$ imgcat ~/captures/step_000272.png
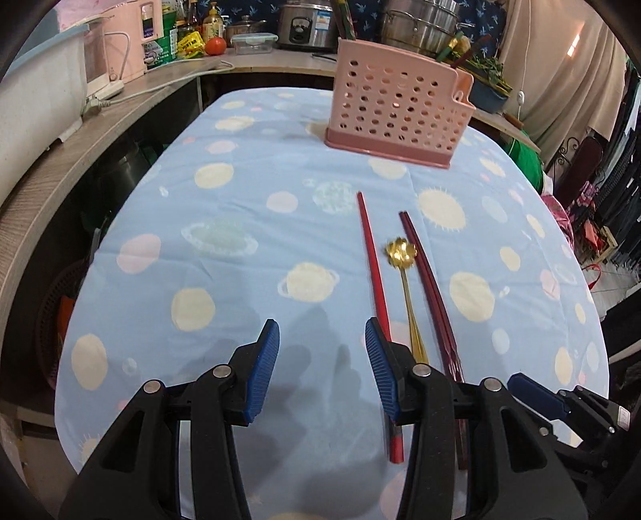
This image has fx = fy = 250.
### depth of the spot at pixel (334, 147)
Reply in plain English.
Estimated at 30 centimeters.

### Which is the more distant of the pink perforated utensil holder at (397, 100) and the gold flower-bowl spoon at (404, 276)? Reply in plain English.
the pink perforated utensil holder

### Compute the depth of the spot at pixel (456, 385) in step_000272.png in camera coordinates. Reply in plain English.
Somewhere near 7 centimeters.

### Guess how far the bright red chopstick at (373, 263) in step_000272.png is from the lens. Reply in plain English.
I'd say 20 centimeters.

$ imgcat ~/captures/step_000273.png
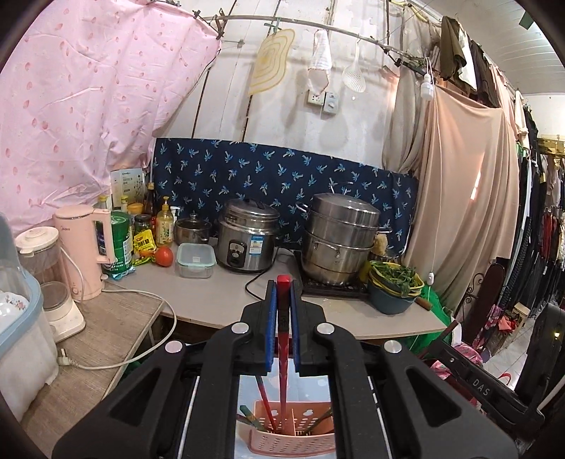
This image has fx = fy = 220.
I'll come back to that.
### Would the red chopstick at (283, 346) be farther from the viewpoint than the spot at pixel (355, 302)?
No

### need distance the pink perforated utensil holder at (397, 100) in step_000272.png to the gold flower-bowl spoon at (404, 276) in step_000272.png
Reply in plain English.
My estimate is 21 centimeters.

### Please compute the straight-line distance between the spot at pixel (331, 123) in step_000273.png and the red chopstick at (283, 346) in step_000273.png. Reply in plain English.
Close to 120 centimeters.

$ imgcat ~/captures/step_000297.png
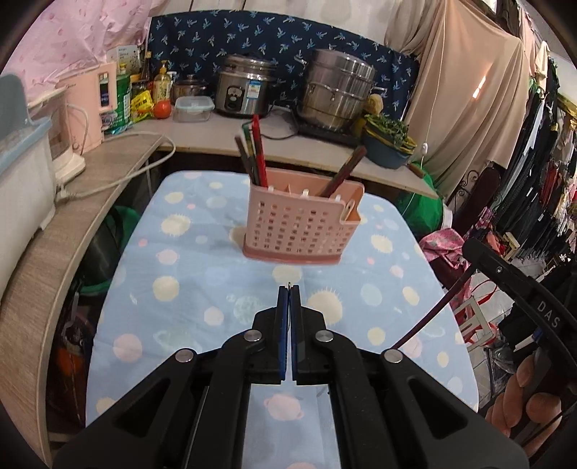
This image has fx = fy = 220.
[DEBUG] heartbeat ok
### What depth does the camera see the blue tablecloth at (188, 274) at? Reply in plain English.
About 33 centimeters from the camera.

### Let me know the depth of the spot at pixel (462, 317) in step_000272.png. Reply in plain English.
Somewhere near 18 centimeters.

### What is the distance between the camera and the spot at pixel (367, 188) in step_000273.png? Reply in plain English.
108 centimeters from the camera.

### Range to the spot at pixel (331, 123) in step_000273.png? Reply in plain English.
Somewhere near 109 centimeters.

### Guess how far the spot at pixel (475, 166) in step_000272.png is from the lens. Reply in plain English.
About 34 centimeters from the camera.

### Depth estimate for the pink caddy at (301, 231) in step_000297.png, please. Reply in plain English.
The camera is 35 centimeters from the pink caddy at (301, 231) in step_000297.png.

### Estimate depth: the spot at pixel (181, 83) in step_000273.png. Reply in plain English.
The camera is 83 centimeters from the spot at pixel (181, 83) in step_000273.png.

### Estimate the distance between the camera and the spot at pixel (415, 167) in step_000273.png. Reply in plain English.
105 centimeters from the camera.

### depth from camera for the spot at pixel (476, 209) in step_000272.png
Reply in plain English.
Approximately 26 centimeters.

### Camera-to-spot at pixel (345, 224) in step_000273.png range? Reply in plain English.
About 73 centimeters.

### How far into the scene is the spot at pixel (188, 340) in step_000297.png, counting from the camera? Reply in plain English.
The camera is 26 centimeters from the spot at pixel (188, 340) in step_000297.png.

